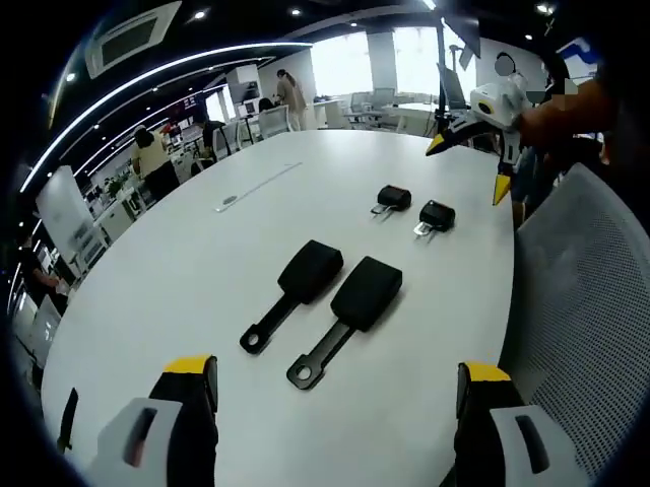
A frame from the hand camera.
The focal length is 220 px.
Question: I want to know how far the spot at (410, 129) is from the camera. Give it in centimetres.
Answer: Approximately 199 cm

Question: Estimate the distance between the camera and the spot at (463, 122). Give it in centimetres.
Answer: Approximately 27 cm

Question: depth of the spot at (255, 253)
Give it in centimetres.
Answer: Approximately 32 cm

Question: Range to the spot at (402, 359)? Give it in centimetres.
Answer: Approximately 19 cm

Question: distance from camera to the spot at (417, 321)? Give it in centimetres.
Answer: Approximately 21 cm

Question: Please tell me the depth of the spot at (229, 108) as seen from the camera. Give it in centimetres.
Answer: Approximately 329 cm

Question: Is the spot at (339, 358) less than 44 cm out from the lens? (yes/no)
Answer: Yes

